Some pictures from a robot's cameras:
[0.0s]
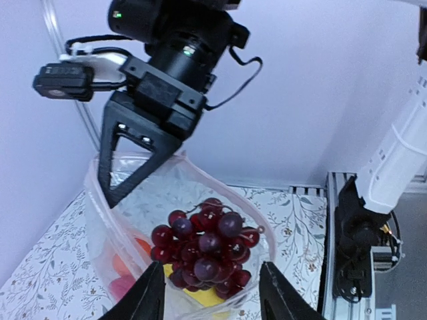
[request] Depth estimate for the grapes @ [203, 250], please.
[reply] Estimated at 17.5 centimetres.
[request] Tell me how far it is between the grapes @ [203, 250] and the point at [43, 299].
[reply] The distance is about 48.4 centimetres.
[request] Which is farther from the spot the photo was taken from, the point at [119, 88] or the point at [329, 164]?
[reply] The point at [329, 164] is the more distant one.
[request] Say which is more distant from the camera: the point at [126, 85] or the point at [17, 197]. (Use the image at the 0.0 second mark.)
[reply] The point at [17, 197] is farther.
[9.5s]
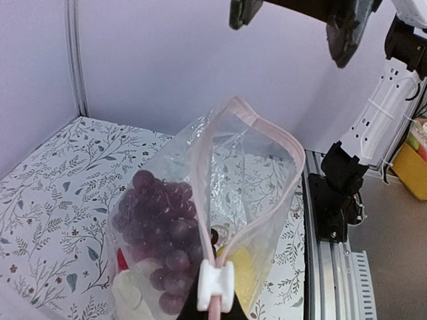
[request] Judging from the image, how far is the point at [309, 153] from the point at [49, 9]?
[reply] I get 86.3 centimetres.
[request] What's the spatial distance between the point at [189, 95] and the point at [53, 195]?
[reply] I'd say 42.9 centimetres.
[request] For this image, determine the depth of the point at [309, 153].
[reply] 62.6 centimetres from the camera.
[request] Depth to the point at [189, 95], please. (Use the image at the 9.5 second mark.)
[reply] Roughly 61.1 centimetres.
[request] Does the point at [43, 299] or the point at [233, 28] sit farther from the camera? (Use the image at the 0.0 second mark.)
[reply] I think the point at [43, 299].
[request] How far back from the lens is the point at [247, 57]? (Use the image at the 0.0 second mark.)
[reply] Around 42.5 centimetres.
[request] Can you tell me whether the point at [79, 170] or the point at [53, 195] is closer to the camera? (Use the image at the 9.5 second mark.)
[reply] Going with the point at [53, 195].
